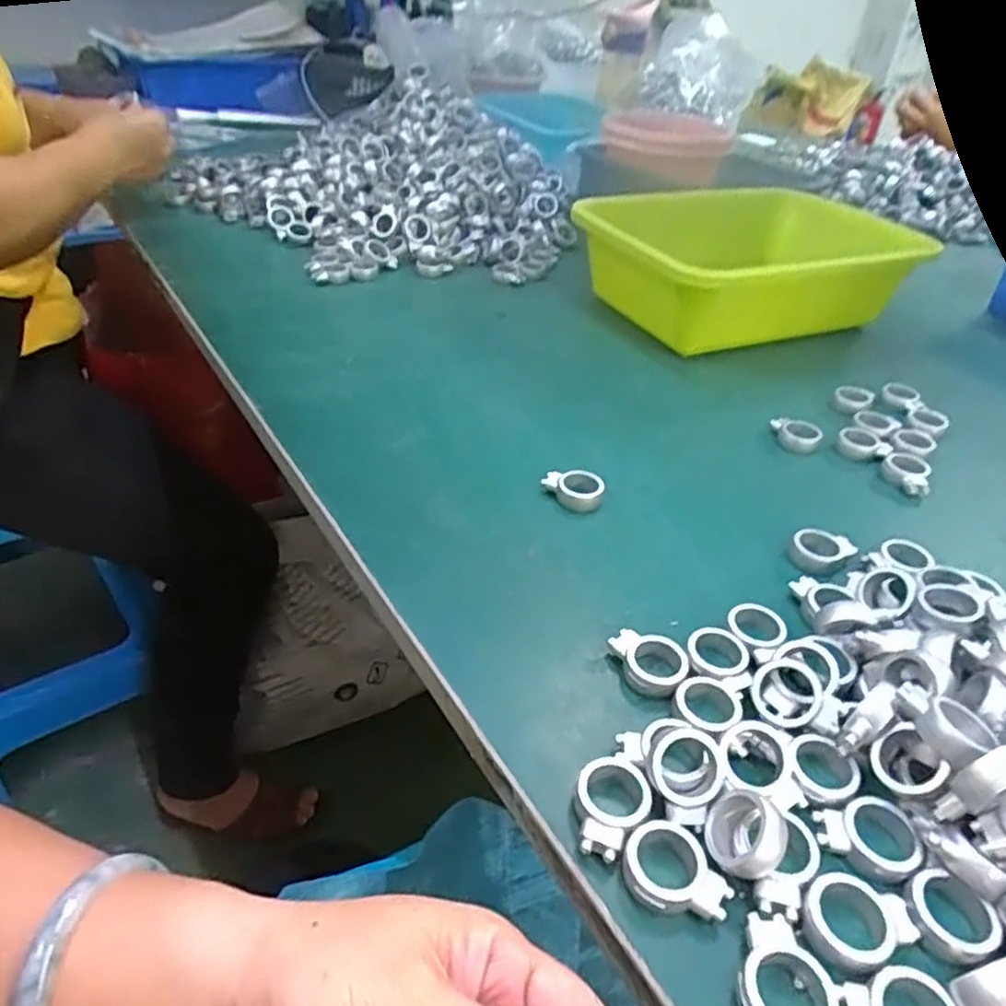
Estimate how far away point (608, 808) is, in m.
0.235
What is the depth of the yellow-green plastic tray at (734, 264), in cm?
59.1
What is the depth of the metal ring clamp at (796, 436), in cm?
45.3
